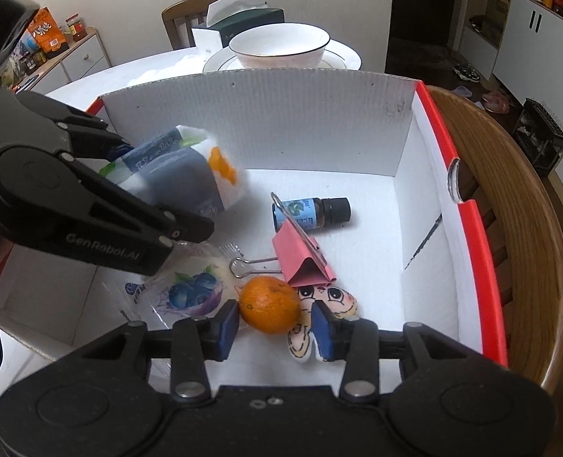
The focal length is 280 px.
Operator: What is the distance between the surface at column 385, row 103 and the blueberry packet at column 193, row 291, measured point to point? Report lengths in inches. Digits only.
Robot: 7.6
Operator: What is the distance between the orange at column 269, row 304 and the surface at column 346, row 194, measured point to point? Report lengths in inches. Digits only.
Robot: 6.0
Operator: What is the distance between the surface at column 433, row 272 and the surface at column 191, row 273, measured point to point? Report lengths in inches. Digits only.
Robot: 5.8
Operator: What is the distance between the surface at column 496, row 168 and the surface at column 343, row 100, measured point to point? Report lengths in inches. Digits only.
Robot: 8.8
Operator: What depth would a depth sensor at the camera report for the blueberry packet at column 193, row 291? Report lengths in inches. Digits only.
Robot: 6.5
